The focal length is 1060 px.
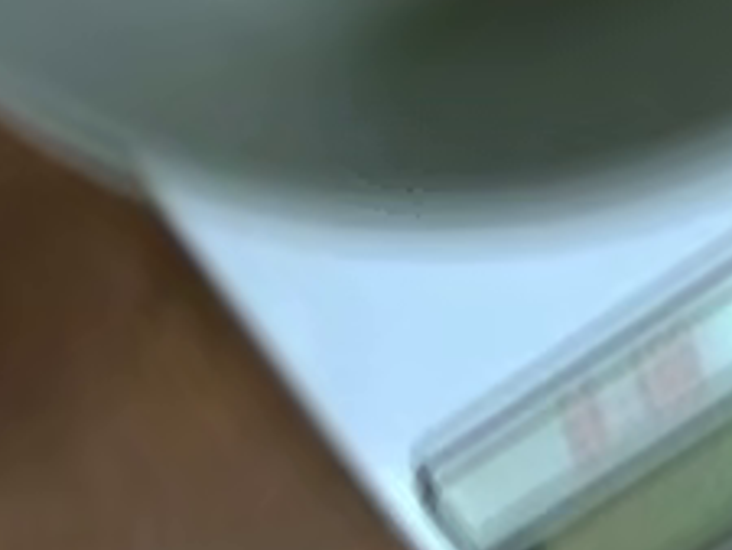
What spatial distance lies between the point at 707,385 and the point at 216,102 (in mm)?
85

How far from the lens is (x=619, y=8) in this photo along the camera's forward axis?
0.114 meters

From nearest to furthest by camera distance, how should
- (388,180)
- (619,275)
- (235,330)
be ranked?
(388,180)
(619,275)
(235,330)

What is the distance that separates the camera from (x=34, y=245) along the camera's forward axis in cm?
18.2

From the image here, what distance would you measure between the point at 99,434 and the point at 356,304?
6.0cm

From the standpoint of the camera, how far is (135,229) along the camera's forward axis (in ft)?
0.585

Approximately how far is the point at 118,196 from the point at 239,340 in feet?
0.097

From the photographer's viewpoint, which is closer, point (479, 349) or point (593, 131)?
point (593, 131)

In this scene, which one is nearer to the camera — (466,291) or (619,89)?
(619,89)

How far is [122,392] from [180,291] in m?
0.020

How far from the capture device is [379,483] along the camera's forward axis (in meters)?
0.155

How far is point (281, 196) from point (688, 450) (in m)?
0.090

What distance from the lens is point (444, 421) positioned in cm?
15.2

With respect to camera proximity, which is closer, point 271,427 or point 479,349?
point 479,349

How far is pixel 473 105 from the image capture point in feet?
0.344

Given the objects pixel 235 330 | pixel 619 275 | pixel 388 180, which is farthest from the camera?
pixel 235 330

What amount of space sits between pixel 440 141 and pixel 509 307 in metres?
0.054

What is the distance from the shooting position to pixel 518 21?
0.389 ft

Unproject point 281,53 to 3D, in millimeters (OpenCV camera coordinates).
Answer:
(-8, -23, 114)

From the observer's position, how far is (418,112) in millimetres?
105

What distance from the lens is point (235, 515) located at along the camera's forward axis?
18.4 centimetres

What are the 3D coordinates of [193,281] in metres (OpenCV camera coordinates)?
(-0.027, 0.001, 0.178)

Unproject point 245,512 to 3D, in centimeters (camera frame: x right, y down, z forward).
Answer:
(-1.9, 4.0, 18.4)
